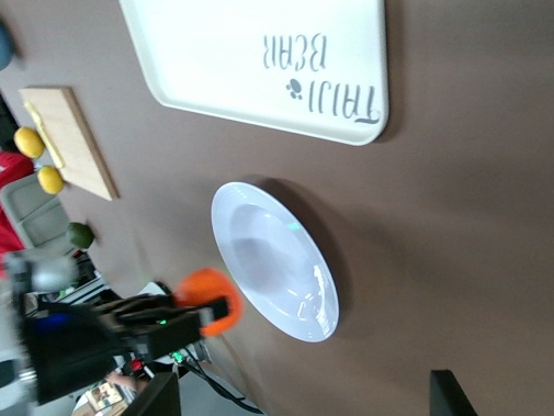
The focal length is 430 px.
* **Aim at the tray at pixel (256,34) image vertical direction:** up
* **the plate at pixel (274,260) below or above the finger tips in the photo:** above
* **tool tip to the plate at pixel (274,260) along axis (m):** 0.383
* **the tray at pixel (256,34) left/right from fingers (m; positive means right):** -0.058
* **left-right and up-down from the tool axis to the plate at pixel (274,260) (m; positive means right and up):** [-0.062, -0.034]
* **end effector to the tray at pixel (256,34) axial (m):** 0.251
